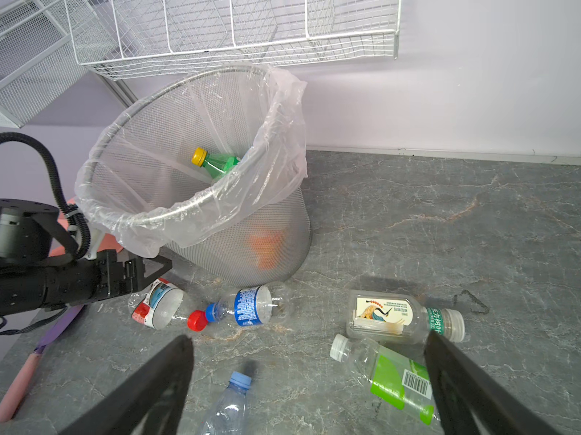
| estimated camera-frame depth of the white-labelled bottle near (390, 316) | 13.3 inches |
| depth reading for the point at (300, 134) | 11.8 inches |
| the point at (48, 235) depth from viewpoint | 12.7 inches |
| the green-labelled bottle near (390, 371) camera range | 12.2 inches |
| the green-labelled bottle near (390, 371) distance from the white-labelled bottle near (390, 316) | 2.5 inches |
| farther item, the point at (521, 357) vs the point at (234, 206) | the point at (521, 357) |
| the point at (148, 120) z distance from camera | 15.5 inches |
